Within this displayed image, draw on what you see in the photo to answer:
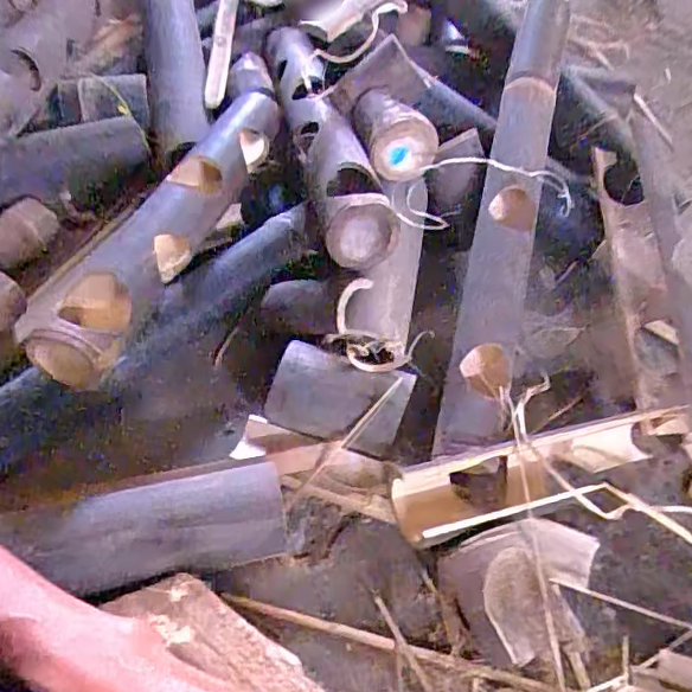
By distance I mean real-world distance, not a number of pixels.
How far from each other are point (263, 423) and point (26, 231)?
0.39 m

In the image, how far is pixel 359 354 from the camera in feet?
2.06

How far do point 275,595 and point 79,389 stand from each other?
258mm

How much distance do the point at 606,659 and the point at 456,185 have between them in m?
0.48

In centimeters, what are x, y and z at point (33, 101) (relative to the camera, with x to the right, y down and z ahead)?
(-40.5, -31.7, 85.8)

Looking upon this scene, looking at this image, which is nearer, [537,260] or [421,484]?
[421,484]

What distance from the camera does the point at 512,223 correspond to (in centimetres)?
73.7

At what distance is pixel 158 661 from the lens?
0.979 feet

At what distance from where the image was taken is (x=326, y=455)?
626 mm

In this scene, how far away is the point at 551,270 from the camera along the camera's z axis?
2.477 feet

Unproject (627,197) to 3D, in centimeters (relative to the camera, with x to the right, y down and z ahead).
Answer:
(31.3, -16.6, 73.7)

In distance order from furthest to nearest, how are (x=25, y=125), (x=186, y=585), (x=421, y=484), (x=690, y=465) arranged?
1. (x=25, y=125)
2. (x=690, y=465)
3. (x=421, y=484)
4. (x=186, y=585)

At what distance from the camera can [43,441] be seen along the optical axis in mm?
619

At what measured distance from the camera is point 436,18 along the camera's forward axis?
965 mm

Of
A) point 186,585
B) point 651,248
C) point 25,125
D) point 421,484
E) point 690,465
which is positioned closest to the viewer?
point 186,585

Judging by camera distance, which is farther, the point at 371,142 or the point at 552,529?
the point at 371,142

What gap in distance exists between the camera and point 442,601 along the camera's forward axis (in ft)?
1.88

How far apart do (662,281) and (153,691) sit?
65.5 cm

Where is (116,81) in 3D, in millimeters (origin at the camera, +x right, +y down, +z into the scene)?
(-316, -365, 912)

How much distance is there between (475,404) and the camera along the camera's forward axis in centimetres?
63.0

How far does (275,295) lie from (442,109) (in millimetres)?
325

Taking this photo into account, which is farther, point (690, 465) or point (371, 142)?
point (371, 142)

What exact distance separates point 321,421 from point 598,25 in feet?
2.84
